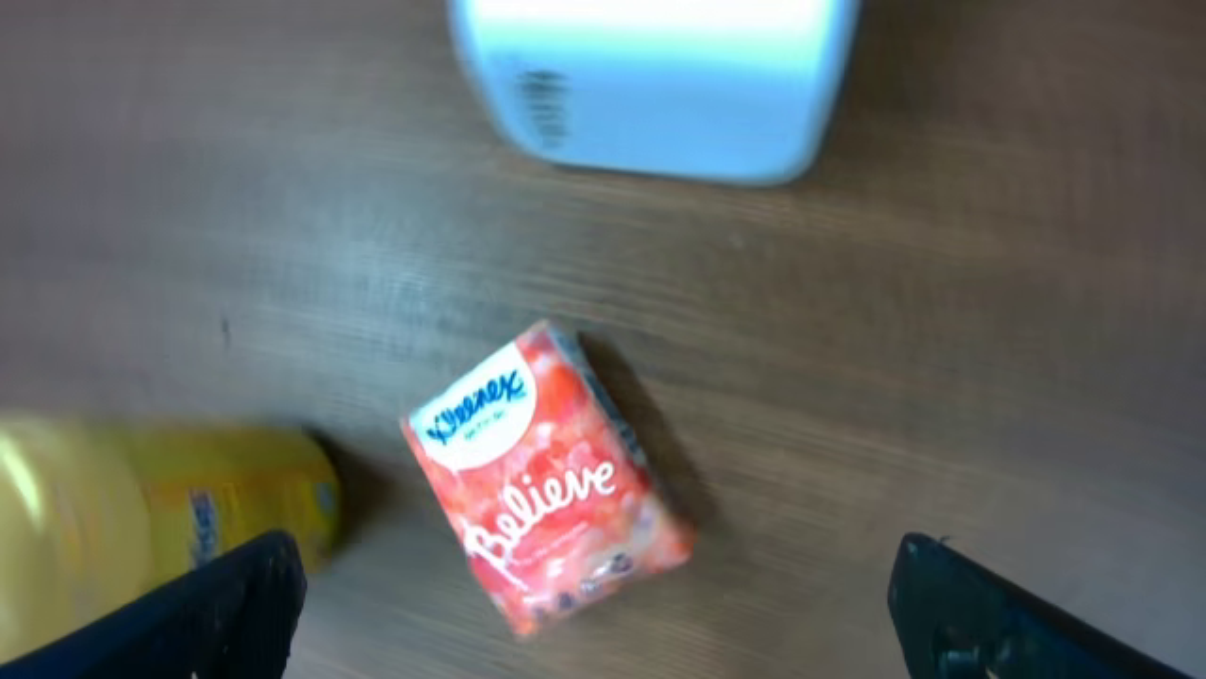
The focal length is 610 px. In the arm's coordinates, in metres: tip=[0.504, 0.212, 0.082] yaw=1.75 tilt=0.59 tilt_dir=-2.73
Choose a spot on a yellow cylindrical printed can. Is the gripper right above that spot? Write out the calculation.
Yellow cylindrical printed can: at (132, 500)
Spot straight below the gripper: (635, 507)
Offset right in the picture ≈ -0.108 m
Offset up in the picture ≈ 0.002 m
Picture right, in the arm's axes = (cos(yaw), sin(yaw)) = (cos(1.75), sin(1.75)) = (-0.178, 0.984)
Picture up, in the arm's axes = (-sin(yaw), cos(yaw)) = (-0.984, -0.178)
Move = offset right · picture right + offset up · picture up = -0.108 · (-0.178, 0.984) + 0.002 · (-0.984, -0.178) = (0.017, -0.107) m
New position = tip + move = (0.504, 0.212) + (0.017, -0.107) = (0.521, 0.105) m
Distance to move = √(0.017² + (-0.107)²) = 0.108 m
Lined up (within 0.02 m)? 0.108 ≥ 0.02, so no
